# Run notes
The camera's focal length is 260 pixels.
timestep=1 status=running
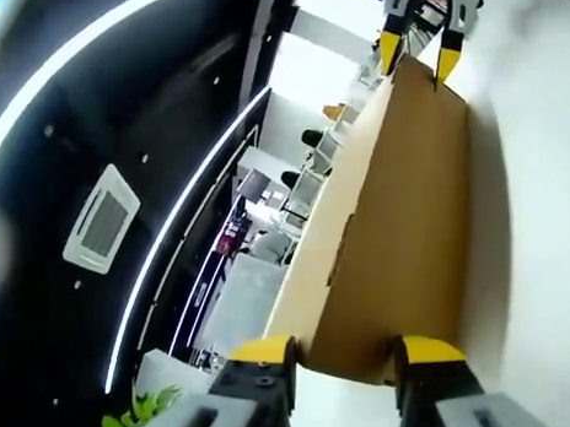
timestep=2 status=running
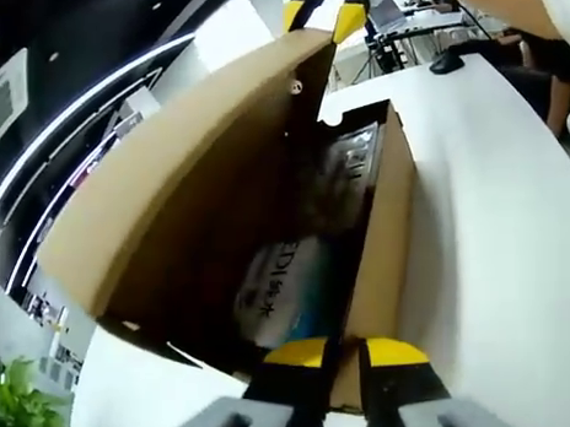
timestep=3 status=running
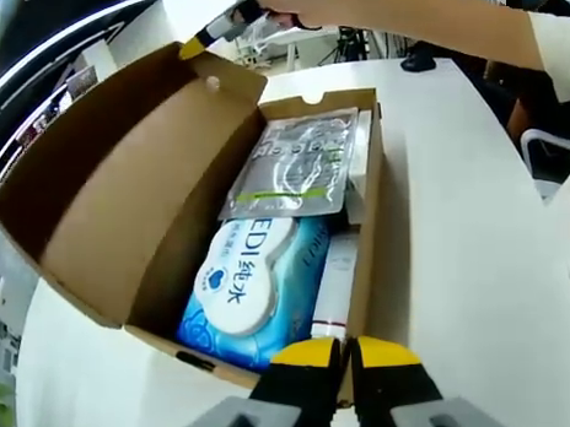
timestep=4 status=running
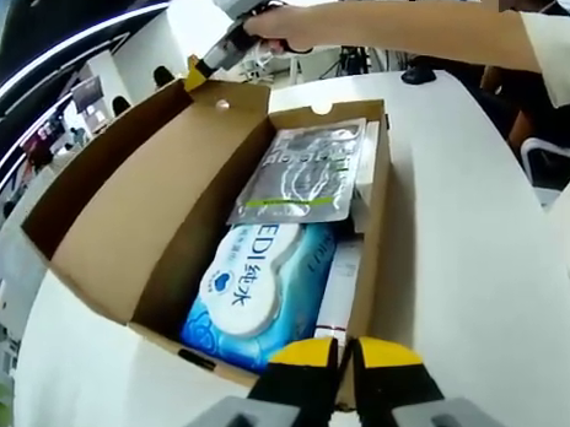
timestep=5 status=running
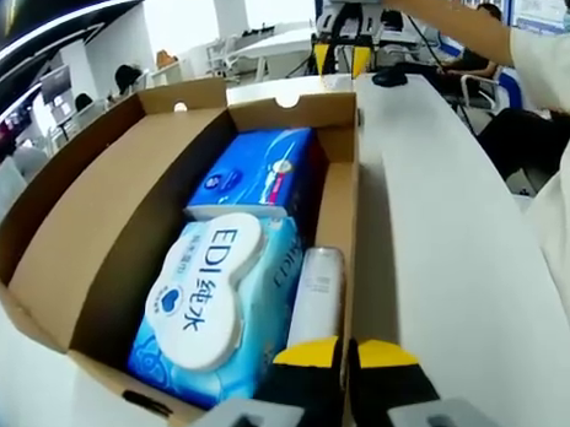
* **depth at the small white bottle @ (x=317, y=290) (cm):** 16
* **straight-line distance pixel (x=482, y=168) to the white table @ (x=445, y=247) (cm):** 16
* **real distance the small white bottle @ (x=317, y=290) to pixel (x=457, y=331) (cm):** 11
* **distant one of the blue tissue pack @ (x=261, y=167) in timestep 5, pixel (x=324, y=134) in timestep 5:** pixel (x=324, y=134) in timestep 5
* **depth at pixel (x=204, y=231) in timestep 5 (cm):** 18
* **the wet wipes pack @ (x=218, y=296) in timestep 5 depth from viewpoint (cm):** 14
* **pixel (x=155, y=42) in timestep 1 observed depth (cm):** 196
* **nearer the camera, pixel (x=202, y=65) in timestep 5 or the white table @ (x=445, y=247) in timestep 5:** white table @ (x=445, y=247) in timestep 5
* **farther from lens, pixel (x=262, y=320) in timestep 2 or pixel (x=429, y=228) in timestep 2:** pixel (x=429, y=228) in timestep 2
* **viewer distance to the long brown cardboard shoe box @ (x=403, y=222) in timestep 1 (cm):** 14
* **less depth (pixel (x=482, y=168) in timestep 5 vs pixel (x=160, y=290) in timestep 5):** pixel (x=160, y=290) in timestep 5
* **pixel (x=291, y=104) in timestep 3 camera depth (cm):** 31
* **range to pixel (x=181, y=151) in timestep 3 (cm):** 25
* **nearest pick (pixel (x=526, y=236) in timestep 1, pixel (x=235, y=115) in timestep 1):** pixel (x=526, y=236) in timestep 1
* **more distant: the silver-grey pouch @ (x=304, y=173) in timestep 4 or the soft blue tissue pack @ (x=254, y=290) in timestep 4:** silver-grey pouch
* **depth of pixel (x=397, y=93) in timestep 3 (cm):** 43
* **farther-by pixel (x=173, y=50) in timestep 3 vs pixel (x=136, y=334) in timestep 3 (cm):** 13
